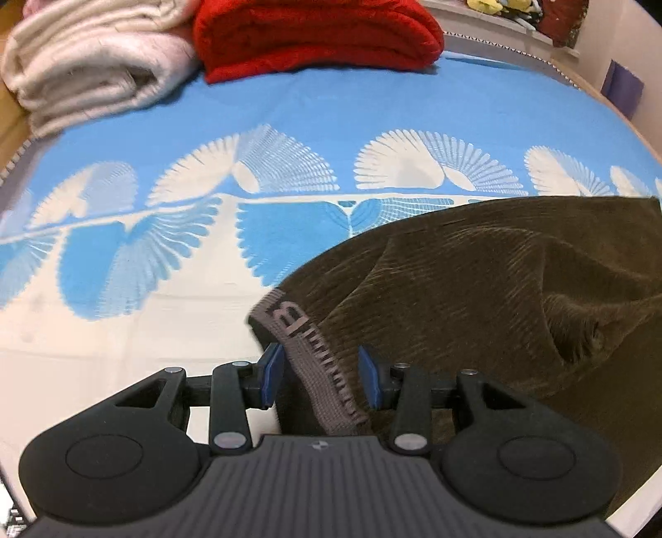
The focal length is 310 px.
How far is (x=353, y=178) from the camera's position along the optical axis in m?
0.400

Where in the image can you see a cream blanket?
(91,62)

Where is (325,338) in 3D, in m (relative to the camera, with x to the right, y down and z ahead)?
(0.003, 0.049, 0.258)

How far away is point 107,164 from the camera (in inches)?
17.35

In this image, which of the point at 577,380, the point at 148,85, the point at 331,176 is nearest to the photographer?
the point at 577,380

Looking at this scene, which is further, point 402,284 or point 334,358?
point 402,284

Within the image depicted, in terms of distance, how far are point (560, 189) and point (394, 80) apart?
1.364ft

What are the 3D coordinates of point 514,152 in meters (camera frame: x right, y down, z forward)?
(0.353, -0.235, 0.451)

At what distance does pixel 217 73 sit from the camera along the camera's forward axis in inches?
21.91

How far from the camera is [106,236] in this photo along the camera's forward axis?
13.92 inches

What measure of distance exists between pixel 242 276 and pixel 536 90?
3.201 feet

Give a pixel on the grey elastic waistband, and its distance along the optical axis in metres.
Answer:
(318, 368), 0.247 metres

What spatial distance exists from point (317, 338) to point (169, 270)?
0.634 feet

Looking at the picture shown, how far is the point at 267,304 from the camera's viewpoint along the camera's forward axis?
0.270 meters

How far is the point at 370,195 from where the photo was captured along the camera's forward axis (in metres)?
0.384

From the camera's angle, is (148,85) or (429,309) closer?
(429,309)

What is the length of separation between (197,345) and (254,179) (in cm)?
23.3

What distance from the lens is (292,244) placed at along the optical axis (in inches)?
13.52

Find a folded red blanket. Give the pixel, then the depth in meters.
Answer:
[318,32], 0.506 meters

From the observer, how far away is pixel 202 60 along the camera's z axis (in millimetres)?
526
